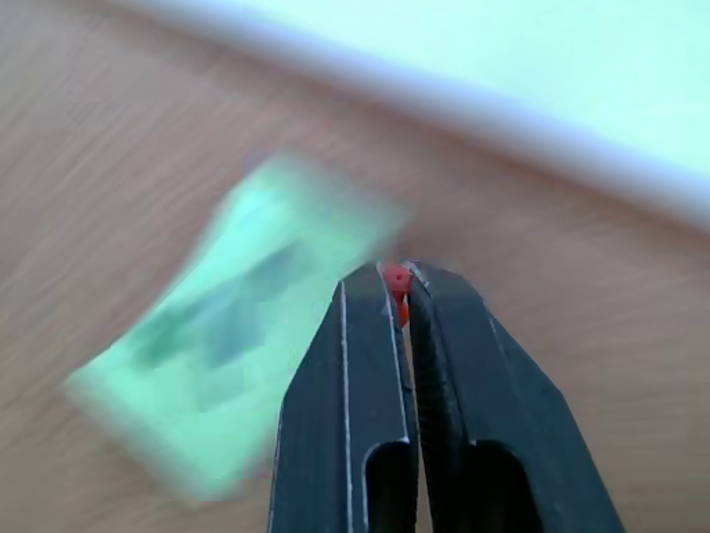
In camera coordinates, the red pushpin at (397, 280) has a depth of 3.6 in.
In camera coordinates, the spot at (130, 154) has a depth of 7.3 in.
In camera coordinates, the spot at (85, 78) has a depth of 8.3 in.
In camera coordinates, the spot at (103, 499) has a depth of 4.9 in.
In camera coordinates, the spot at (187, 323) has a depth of 5.8 in.
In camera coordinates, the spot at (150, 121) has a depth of 7.7 in.
